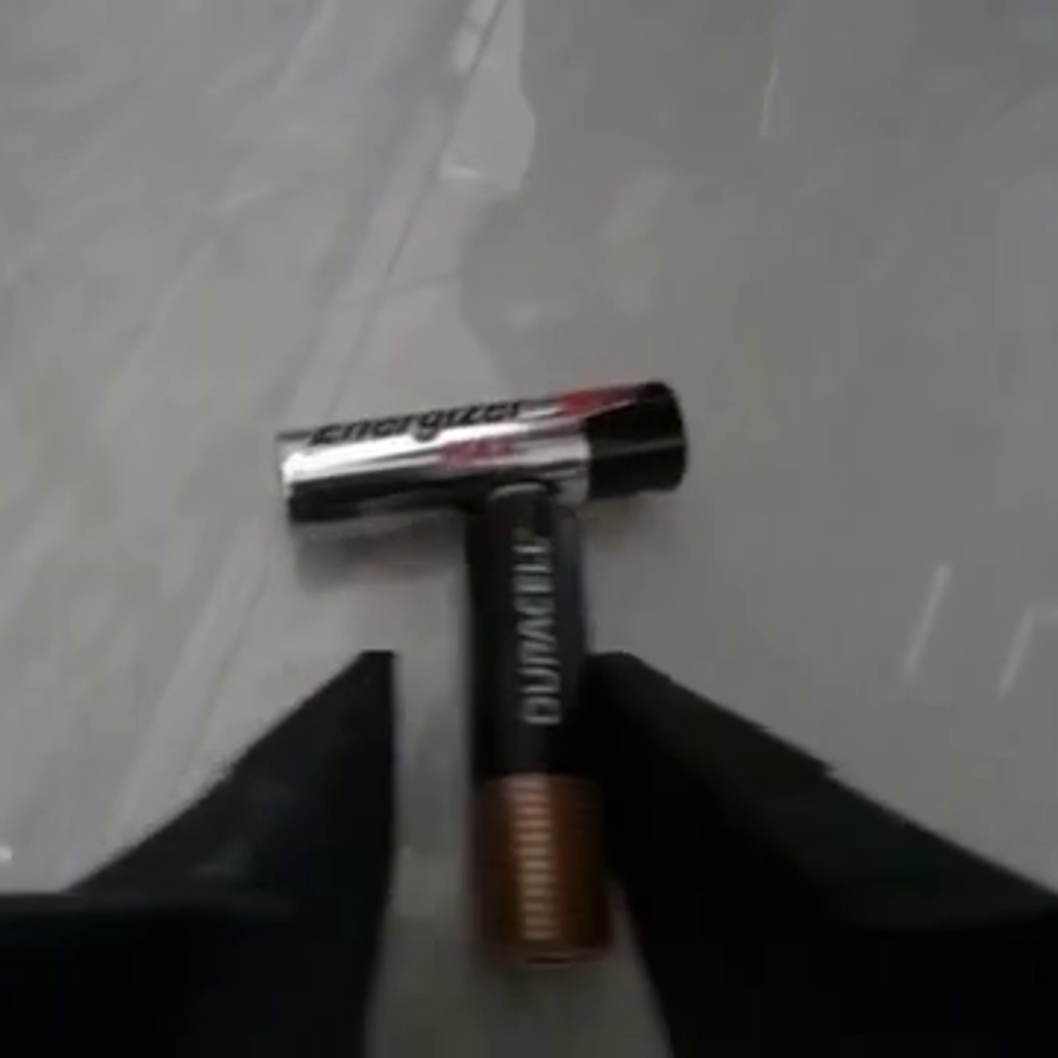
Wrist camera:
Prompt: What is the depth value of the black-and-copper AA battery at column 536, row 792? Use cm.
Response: 8.6 centimetres

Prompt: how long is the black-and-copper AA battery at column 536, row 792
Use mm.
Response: 44 millimetres

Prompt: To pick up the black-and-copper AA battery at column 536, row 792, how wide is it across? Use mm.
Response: 10 millimetres

